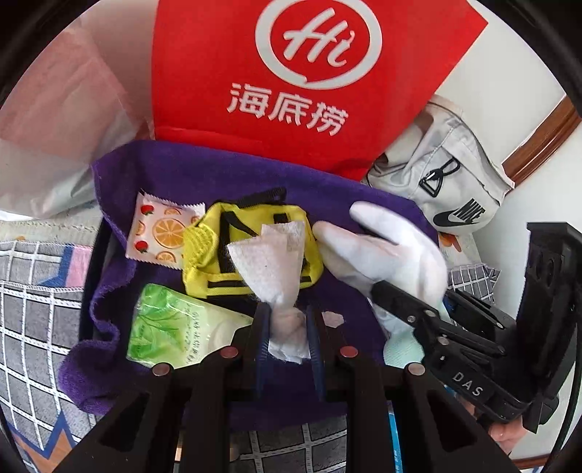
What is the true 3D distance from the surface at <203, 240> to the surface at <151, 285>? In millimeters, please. 45 mm.
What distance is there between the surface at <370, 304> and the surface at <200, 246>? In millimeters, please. 157 mm.
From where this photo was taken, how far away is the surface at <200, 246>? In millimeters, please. 138 mm.
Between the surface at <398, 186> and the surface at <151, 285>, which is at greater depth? The surface at <398, 186>.
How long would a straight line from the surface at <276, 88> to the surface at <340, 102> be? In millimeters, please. 52 mm.
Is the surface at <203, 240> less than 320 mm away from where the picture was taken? Yes.
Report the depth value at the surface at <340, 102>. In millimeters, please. 144 mm.
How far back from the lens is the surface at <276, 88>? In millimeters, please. 131 mm.
